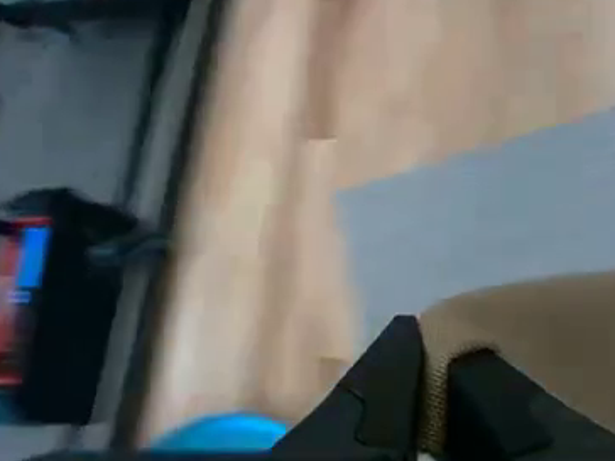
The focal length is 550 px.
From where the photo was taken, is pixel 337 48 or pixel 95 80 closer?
pixel 337 48

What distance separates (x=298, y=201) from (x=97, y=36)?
189.2 centimetres

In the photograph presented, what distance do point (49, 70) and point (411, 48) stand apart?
202.4 cm

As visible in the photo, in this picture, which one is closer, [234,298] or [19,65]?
[234,298]

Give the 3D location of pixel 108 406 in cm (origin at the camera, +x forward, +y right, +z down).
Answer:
(52.7, -18.2, 16.4)

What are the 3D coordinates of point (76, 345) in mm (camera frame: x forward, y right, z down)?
(1301, -519, 262)

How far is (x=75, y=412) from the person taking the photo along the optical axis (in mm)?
1273

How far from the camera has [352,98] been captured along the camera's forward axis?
0.501 metres

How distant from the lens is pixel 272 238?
49.9 cm

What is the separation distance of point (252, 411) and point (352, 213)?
0.186 m

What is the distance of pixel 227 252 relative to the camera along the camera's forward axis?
0.517 metres

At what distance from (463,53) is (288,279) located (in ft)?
0.813

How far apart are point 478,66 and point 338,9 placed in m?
0.161

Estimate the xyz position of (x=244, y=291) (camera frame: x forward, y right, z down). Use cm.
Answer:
(49.7, -5.5, 5.5)

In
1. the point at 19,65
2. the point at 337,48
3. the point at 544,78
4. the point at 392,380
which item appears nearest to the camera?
the point at 392,380

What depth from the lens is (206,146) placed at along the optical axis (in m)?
0.563

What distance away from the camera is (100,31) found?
209.8 cm

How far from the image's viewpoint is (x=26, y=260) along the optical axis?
1.257 metres

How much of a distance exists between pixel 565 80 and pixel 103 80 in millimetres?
1879

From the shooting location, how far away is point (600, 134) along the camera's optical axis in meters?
0.391

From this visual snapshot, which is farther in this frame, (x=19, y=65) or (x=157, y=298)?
(x=19, y=65)

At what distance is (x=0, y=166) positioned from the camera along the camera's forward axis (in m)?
2.124

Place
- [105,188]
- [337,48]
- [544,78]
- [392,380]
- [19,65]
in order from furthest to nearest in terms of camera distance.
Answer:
1. [19,65]
2. [105,188]
3. [337,48]
4. [544,78]
5. [392,380]
